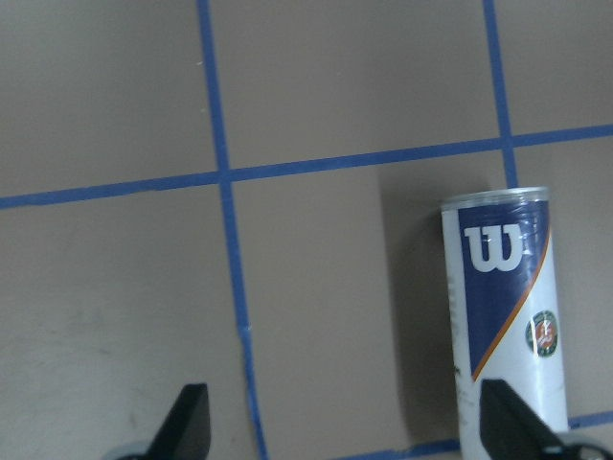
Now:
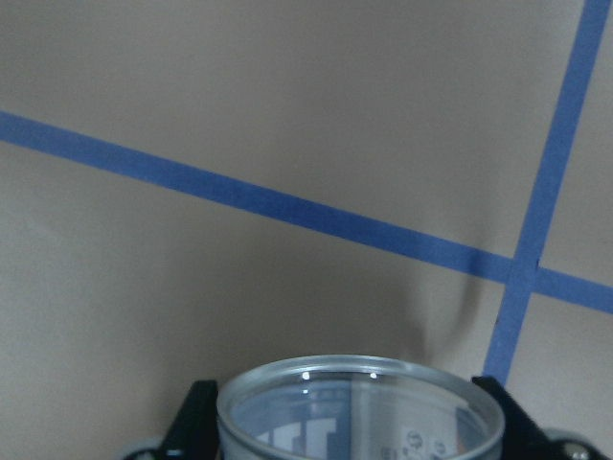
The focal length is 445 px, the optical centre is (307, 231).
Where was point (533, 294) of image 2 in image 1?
[514, 148]
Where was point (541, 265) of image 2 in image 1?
[513, 135]
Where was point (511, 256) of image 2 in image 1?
[498, 136]
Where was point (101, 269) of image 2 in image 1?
[335, 212]
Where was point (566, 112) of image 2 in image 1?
[495, 67]
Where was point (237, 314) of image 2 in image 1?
[397, 207]
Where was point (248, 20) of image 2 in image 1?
[350, 86]
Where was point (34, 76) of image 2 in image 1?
[274, 145]
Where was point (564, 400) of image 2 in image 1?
[546, 186]
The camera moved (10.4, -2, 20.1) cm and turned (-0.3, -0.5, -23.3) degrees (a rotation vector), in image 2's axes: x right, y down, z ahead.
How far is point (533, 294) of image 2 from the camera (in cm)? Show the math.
In image 1: (514, 148)
Lens distortion: small
Without the rotation = (514, 148) rotated by (0.3, 0.5, 23.3) degrees = (535, 235)
Shift in y = 235 − 294 = -59 px
Pixels from centre = 235 − 231 = 4 px
Depth = (focal length × move down − pixels from centre × move ahead) ÷ shift = (445 × (-2) − 4 × 20.1) ÷ (-59) = (-890 − 80.4) ÷ (-59) = -970.4 ÷ (-59) = 16.4 cm
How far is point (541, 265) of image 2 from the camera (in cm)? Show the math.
In image 1: (513, 135)
Lens distortion: small
Without the rotation = (513, 135) rotated by (0.3, 0.5, 23.3) degrees = (540, 223)
Shift in y = 223 − 265 = -42 px
Pixels from centre = 223 − 231 = -8 px
Depth = (focal length × move down − pixels from centre × move ahead) ÷ shift = (445 × (-2) − (-8) × 20.1) ÷ (-42) = (-890 − (-160.8)) ÷ (-42) = -729.2 ÷ (-42) = 17.4 cm
